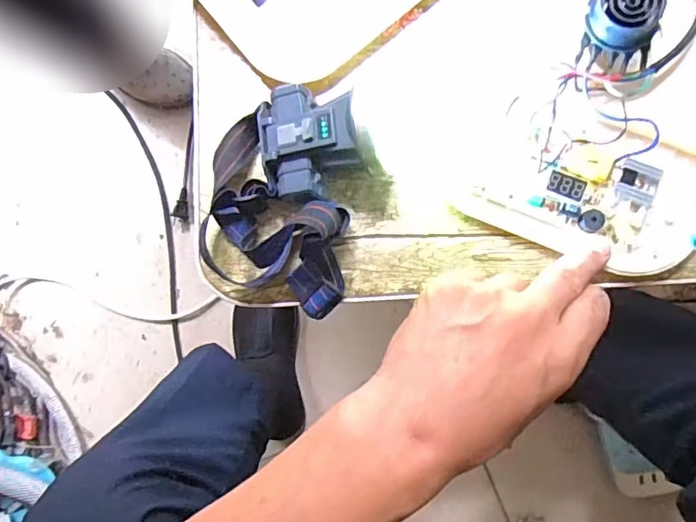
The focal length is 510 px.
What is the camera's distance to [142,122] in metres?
0.860

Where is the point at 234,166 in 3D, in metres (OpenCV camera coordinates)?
(-0.076, -0.063, 0.344)

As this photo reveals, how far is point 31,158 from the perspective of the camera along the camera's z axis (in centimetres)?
89.5

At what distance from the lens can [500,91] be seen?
12.94 inches

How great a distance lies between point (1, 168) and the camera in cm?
89.4

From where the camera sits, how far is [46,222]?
869mm

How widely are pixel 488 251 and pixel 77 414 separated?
760 millimetres

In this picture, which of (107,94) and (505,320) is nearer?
(505,320)

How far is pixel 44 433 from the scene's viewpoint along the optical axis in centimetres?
82.1

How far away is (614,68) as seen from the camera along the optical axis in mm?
312

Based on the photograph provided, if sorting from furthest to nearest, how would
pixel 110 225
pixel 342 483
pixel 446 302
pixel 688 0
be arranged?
1. pixel 110 225
2. pixel 688 0
3. pixel 446 302
4. pixel 342 483

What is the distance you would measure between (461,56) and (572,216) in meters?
0.129

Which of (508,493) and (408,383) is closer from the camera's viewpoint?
(408,383)

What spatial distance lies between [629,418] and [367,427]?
1.144ft

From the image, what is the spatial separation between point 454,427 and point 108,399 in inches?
28.80

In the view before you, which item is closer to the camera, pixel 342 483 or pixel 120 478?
pixel 342 483

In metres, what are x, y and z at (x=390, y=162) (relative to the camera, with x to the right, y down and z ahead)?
(0.028, -0.065, 0.340)

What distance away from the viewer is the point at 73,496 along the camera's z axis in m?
0.336

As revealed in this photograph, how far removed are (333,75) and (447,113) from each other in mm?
83

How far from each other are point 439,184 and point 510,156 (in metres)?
0.047

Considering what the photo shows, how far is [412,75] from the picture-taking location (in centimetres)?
34.6

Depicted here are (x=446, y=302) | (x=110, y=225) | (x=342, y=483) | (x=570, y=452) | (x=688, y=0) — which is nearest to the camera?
(x=342, y=483)

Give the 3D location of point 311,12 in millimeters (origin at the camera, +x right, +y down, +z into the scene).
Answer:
(-26, -176, 362)
